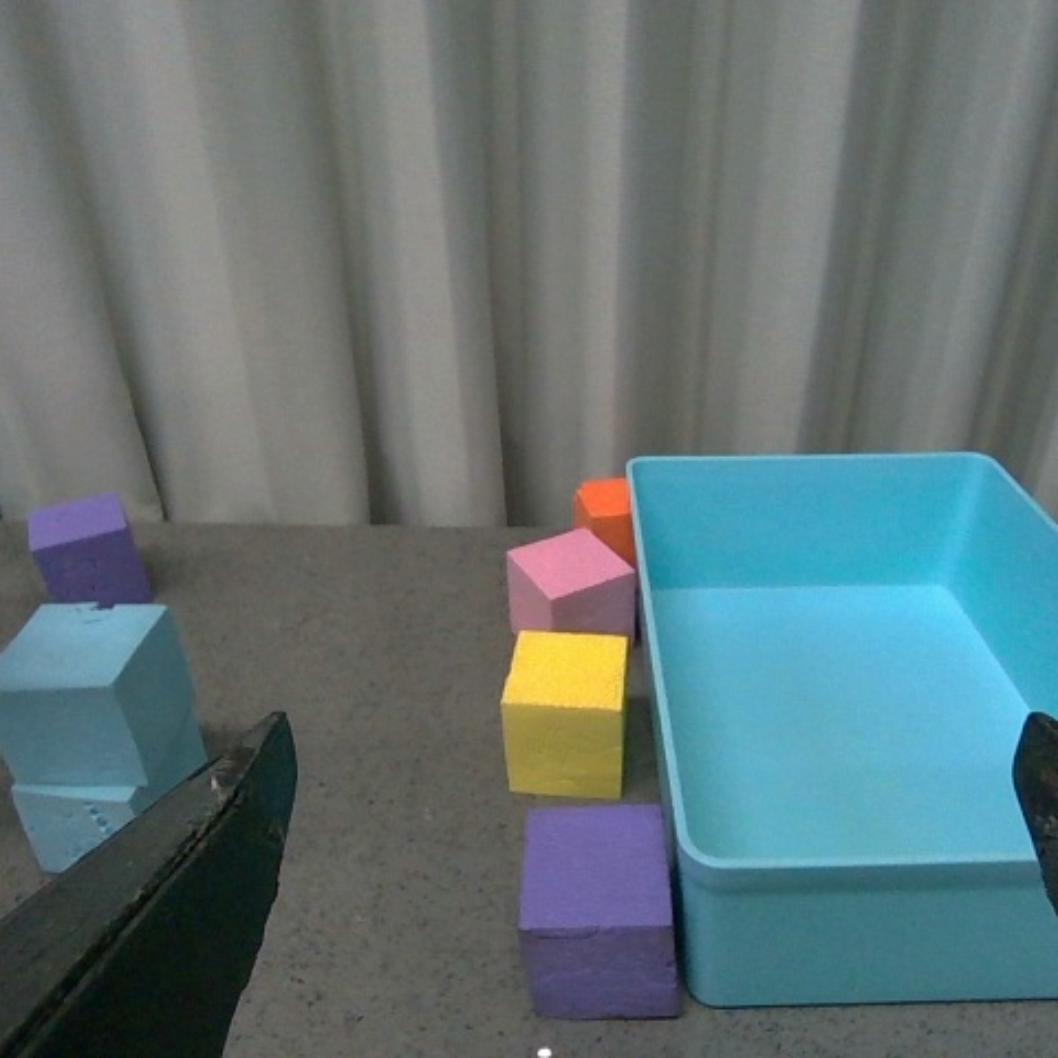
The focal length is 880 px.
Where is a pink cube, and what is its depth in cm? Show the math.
Pixel: (571, 585)
Edges: (506, 578), (636, 584)
Size in the image = √((636 − 506)² + (584 − 578)²) = 130 px
Actual size ≈ 8.2 cm
Distance = focal length × actual size ÷ size in the image = 880 × 8.2 ÷ 130 = 55.5 cm
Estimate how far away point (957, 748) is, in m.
0.486
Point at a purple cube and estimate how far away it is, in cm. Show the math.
Pixel: (596, 893)
Edges: (520, 919), (672, 908)
Size in the image = √((672 − 520)² + (919 − 908)²) = 152 px
Actual size ≈ 5.8 cm
Distance = focal length × actual size ÷ size in the image = 880 × 5.8 ÷ 152 = 33.6 cm
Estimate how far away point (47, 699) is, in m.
0.368
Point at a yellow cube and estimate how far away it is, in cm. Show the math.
Pixel: (560, 704)
Edges: (503, 711), (622, 717)
Size in the image = √((622 − 503)² + (717 − 711)²) = 119 px
Actual size ≈ 5.9 cm
Distance = focal length × actual size ÷ size in the image = 880 × 5.9 ÷ 119 = 43.6 cm
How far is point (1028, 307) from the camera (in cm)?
64.7
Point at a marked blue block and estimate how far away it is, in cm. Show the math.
Pixel: (87, 695)
Edges: (83, 605), (83, 785)
Size in the image = 785 − 605 = 180 px
Actual size ≈ 8.2 cm
Distance = focal length × actual size ÷ size in the image = 880 × 8.2 ÷ 180 = 40.1 cm
